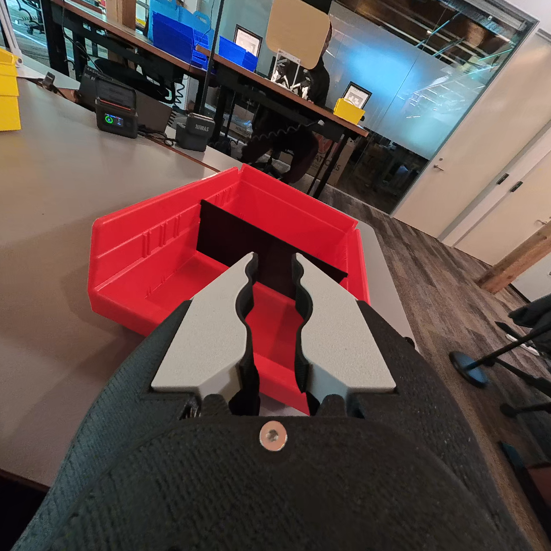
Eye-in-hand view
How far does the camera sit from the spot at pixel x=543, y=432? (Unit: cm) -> 134.8 cm
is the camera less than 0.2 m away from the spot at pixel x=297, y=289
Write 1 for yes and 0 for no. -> 1
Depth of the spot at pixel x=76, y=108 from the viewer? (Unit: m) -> 0.543 m
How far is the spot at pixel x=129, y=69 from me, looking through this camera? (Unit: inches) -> 82.4 in
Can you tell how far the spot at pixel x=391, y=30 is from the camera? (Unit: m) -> 2.779 m
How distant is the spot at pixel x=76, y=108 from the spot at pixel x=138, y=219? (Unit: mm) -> 613 mm
